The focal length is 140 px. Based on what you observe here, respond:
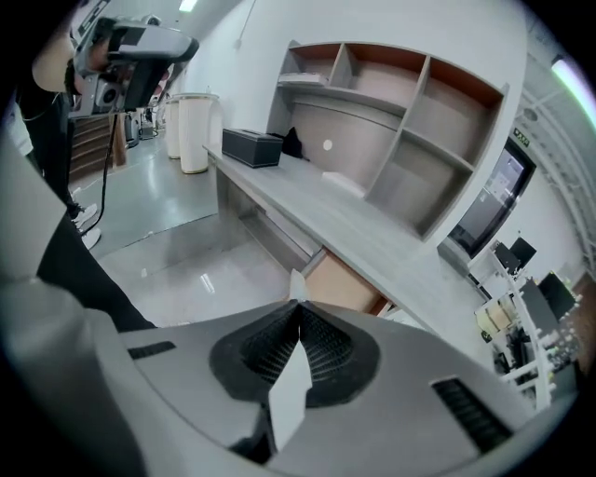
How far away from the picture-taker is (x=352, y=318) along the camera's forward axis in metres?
0.077

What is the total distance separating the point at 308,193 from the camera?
15.15 inches

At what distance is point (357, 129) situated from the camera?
0.505m

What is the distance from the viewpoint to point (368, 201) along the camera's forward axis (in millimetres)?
491

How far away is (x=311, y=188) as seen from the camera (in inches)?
16.49

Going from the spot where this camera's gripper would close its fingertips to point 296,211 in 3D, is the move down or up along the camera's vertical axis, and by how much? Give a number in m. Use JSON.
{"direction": "up", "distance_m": 0.102}

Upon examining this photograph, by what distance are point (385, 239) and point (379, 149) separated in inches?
16.35

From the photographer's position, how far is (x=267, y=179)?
386 mm

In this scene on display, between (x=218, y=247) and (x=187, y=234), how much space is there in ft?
0.828

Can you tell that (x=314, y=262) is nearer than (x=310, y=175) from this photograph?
Yes

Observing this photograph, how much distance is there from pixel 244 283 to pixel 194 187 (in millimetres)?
903

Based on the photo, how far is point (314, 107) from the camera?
569mm

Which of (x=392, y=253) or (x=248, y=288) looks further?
(x=248, y=288)

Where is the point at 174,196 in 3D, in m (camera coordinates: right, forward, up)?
(-0.978, 0.855, 0.290)

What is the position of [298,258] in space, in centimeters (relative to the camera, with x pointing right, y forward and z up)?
(-1.3, 78.5, -14.1)

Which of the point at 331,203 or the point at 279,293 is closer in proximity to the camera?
the point at 331,203

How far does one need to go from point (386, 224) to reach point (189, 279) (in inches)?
42.32

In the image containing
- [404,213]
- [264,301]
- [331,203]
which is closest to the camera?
[331,203]

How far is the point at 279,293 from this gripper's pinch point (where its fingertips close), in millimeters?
804

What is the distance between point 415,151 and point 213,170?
166.0 centimetres

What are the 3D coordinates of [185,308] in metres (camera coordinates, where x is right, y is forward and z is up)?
(-0.648, 0.606, -0.425)

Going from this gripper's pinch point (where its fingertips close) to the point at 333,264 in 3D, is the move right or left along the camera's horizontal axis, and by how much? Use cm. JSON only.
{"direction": "right", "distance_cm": 9.4}

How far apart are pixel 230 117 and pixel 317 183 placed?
134.7 centimetres

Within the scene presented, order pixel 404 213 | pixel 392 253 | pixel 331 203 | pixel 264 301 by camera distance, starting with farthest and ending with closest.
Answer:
pixel 264 301
pixel 404 213
pixel 331 203
pixel 392 253

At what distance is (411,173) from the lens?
43.8cm

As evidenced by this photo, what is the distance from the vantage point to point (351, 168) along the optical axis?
1.954 feet

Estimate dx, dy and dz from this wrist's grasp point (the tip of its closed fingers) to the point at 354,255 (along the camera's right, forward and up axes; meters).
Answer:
(0.104, 0.138, 0.013)
